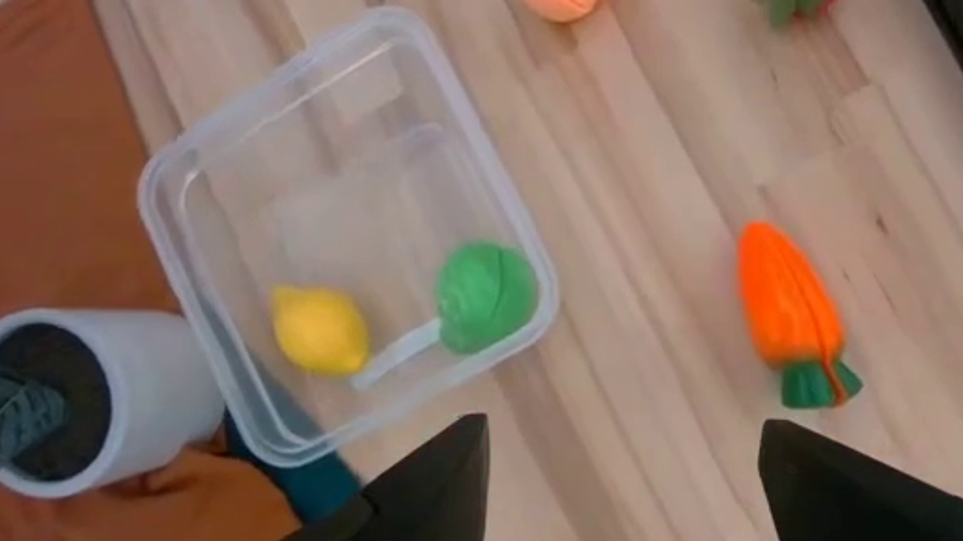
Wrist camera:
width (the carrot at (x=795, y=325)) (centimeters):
4
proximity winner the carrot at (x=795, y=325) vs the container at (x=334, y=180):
carrot
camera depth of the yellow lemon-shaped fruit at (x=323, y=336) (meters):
0.31
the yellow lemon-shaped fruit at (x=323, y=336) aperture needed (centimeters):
4
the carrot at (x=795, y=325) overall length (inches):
4
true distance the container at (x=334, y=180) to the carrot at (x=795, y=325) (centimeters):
26
